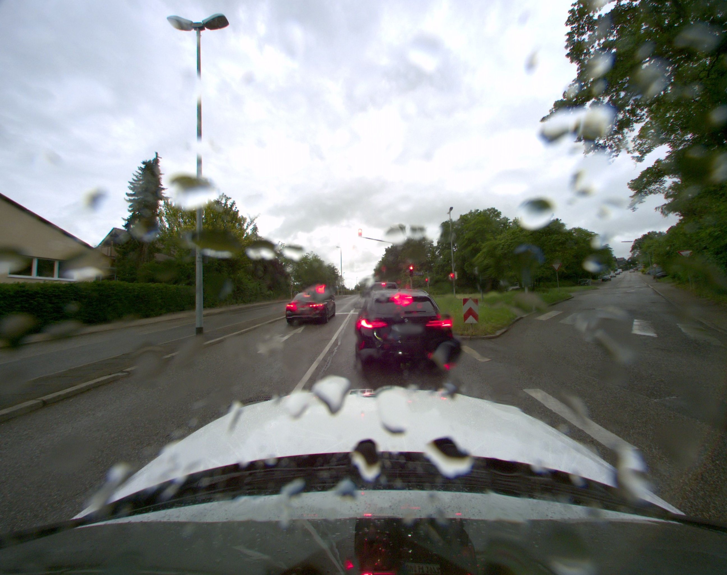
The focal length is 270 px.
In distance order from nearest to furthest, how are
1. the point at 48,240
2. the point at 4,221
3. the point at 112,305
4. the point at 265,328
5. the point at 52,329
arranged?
the point at 265,328
the point at 52,329
the point at 112,305
the point at 4,221
the point at 48,240

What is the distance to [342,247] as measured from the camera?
57.0 metres

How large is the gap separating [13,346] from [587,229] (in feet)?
254

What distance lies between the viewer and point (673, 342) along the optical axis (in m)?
6.45

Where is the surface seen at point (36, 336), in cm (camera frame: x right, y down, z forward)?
(-1374, 207, 1125)

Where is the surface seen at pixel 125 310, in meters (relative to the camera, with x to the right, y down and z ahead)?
(-14.28, 1.44, 15.96)

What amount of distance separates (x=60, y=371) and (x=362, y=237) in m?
16.9

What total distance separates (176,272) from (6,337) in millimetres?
12622

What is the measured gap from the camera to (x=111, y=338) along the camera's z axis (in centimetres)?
1046

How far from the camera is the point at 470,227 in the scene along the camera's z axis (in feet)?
153

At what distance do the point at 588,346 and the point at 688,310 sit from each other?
31.8 ft

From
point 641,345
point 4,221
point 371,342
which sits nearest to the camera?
point 371,342

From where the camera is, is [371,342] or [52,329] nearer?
[371,342]

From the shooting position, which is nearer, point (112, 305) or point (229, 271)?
point (112, 305)

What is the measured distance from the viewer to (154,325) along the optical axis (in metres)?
14.5

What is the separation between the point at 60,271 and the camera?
65.6 feet

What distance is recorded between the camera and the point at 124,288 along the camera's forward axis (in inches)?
632

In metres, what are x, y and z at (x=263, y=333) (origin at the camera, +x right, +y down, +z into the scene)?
(-3.91, 1.74, 10.16)

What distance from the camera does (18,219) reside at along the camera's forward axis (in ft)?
59.4

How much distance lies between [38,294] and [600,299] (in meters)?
30.8

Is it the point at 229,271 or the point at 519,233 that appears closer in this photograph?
the point at 519,233

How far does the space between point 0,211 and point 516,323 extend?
3055 cm

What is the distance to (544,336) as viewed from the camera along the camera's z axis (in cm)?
775
